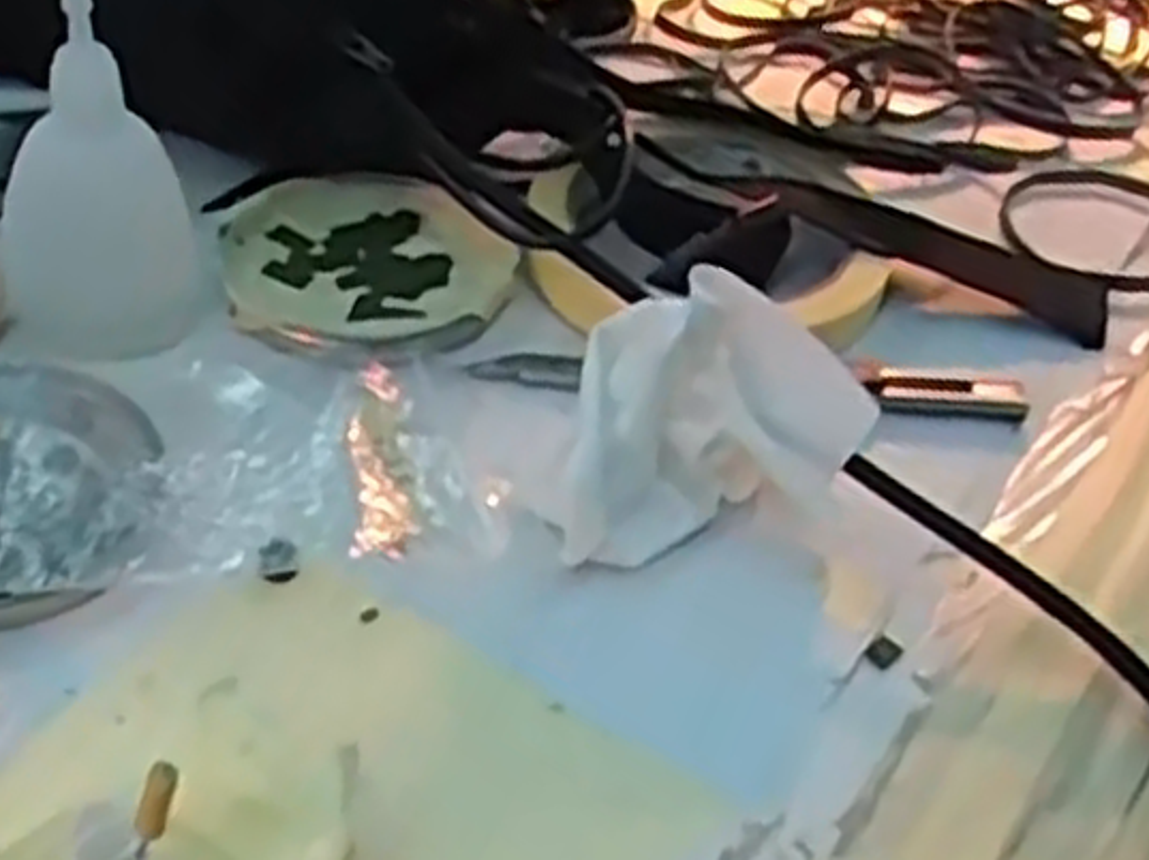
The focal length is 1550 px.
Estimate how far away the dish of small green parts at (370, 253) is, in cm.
42.3
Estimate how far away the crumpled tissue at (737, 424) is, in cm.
34.9
